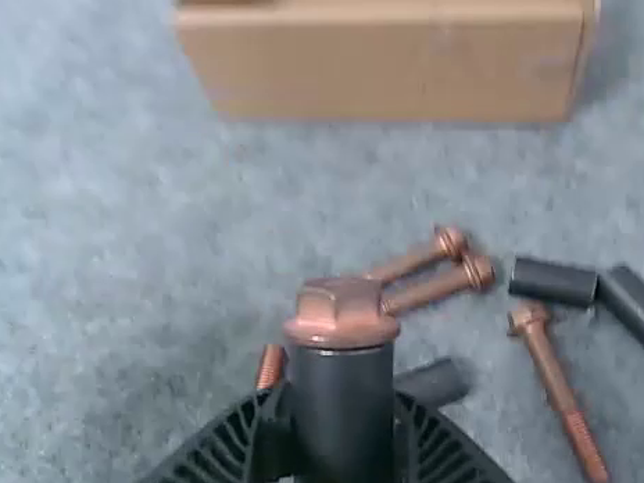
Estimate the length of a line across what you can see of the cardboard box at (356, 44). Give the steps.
Physical size: about 18.7 cm
Edges: (182, 44), (590, 44)
Size in the image = 590 - 182 = 408 px
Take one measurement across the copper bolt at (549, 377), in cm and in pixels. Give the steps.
Physical size: about 7.2 cm
Edges: (522, 304), (588, 481)
Size in the image = sqrt((588 - 522)^2 + (481 - 304)^2) = 189 px
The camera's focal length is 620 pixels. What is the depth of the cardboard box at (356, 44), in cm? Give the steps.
Depth = focal length * physical size / size in the image = 620 * 18.7 / 408 = 28.4 cm
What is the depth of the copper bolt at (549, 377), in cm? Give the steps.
Depth = focal length * physical size / size in the image = 620 * 7.2 / 189 = 23.6 cm
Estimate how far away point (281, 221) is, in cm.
31.1
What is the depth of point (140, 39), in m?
0.389
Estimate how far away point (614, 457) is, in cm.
24.1
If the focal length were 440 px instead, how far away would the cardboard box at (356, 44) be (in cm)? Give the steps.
Depth = focal length * physical size / size in the image = 440 * 18.7 / 408 = 20.2 cm
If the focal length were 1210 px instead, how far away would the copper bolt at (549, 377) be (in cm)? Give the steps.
Depth = focal length * physical size / size in the image = 1210 * 7.2 / 189 = 46.1 cm
